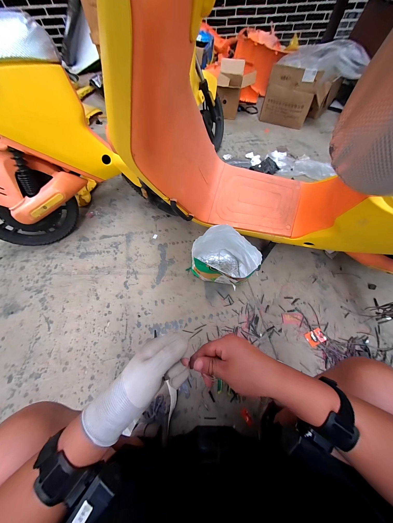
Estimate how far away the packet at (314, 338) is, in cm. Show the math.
Opposite edges: (307, 342), (323, 333)
Real size: about 7.5 cm
Size in the image = sqrt((323 - 307)^2 + (342 - 333)^2) = 18 px
Focal length: about 180 px
Depth = focal length * real size / size in the image = 180 * 7.5 / 18 = 75.0 cm
